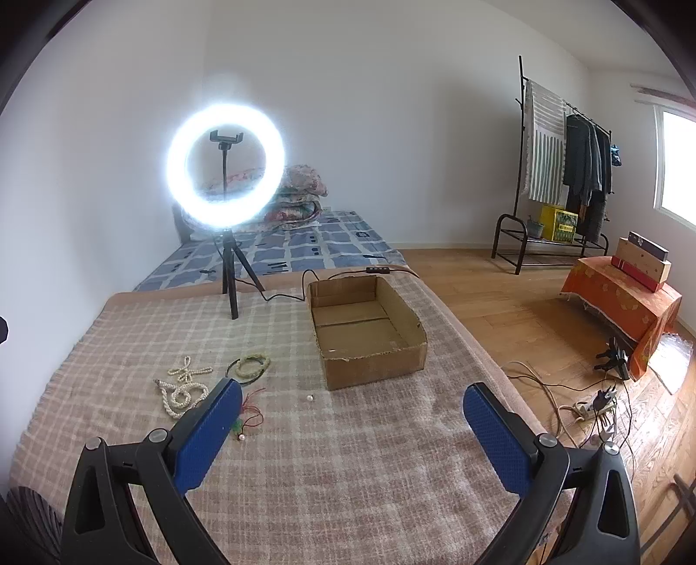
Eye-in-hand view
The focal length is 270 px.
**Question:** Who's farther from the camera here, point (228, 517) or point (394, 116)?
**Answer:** Point (394, 116)

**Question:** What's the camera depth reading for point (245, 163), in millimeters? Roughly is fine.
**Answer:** 1471 millimetres

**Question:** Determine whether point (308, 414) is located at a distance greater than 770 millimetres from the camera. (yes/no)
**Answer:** No

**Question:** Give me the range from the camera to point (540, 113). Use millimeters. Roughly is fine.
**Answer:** 1183 millimetres

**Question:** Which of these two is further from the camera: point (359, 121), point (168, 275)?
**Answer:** Point (359, 121)

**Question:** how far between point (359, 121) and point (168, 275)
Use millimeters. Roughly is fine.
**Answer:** 1464 millimetres

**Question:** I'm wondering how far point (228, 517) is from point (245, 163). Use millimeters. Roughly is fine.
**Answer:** 1789 millimetres

